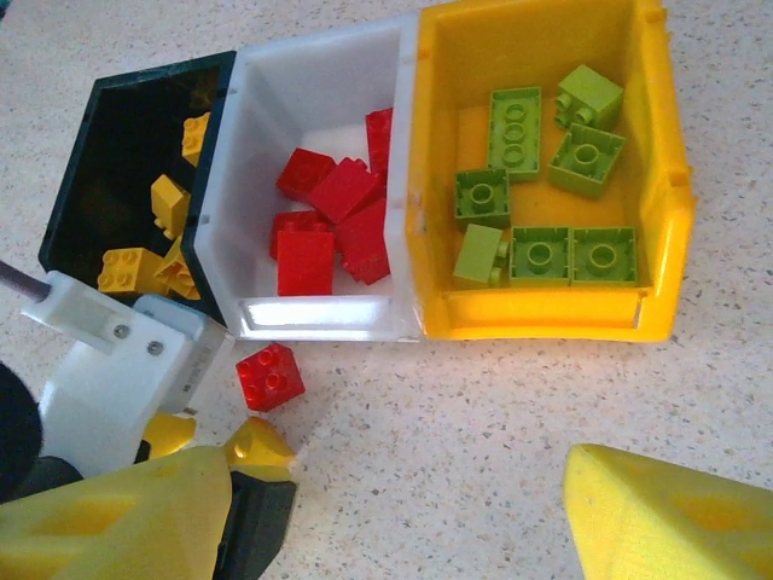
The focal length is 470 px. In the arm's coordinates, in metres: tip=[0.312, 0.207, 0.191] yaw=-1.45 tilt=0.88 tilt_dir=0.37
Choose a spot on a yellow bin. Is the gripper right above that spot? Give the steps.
Yellow bin: pixel (545, 318)
Going straight down, the gripper lands at: (492, 478)
Gap right in the image ≈ 0.036 m
Gap up in the image ≈ 0.073 m
Image right, in the arm's axes = (cos(yaw), sin(yaw)) = (cos(-1.45), sin(-1.45)) = (0.121, -0.993)
Image up, in the arm's axes = (-sin(yaw), cos(yaw)) = (0.993, 0.121)
Move = gap right × image right + gap up × image up = 0.036 × (0.121, -0.993) + 0.073 × (0.993, 0.121) = (0.077, -0.027) m
Target = tip + move = (0.312, 0.207) + (0.077, -0.027) = (0.389, 0.180) m
Length of the move = √(0.077² + (-0.027)²) = 0.082 m
Lined up (within 0.02 m)? 0.082 ≥ 0.02, so no
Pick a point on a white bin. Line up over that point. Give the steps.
White bin: pixel (327, 318)
Going straight down, the gripper lands at: (492, 478)
Gap right in the image ≈ -0.079 m
Gap up in the image ≈ 0.085 m
Image right, in the arm's axes = (cos(yaw), sin(yaw)) = (cos(-1.45), sin(-1.45)) = (0.121, -0.993)
Image up, in the arm's axes = (-sin(yaw), cos(yaw)) = (0.993, 0.121)
Move = gap right × image right + gap up × image up = -0.079 × (0.121, -0.993) + 0.085 × (0.993, 0.121) = (0.075, 0.089) m
Target = tip + move = (0.312, 0.207) + (0.075, 0.089) = (0.387, 0.296) m
Length of the move = √(0.075² + 0.089²) = 0.116 m
Lined up before the move (within 0.02 m)? 0.116 ≥ 0.02, so no
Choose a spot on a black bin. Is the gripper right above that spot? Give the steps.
Black bin: pixel (73, 204)
Going straight down, the gripper lands at: (492, 478)
Gap right in the image ≈ -0.251 m
Gap up in the image ≈ 0.172 m
Image right, in the arm's axes = (cos(yaw), sin(yaw)) = (cos(-1.45), sin(-1.45)) = (0.121, -0.993)
Image up, in the arm's axes = (-sin(yaw), cos(yaw)) = (0.993, 0.121)
Move = gap right × image right + gap up × image up = -0.251 × (0.121, -0.993) + 0.172 × (0.993, 0.121) = (0.140, 0.270) m
Target = tip + move = (0.312, 0.207) + (0.140, 0.270) = (0.452, 0.477) m
Length of the move = √(0.140² + 0.270²) = 0.304 m
Lined up (within 0.02 m)? 0.304 ≥ 0.02, so no
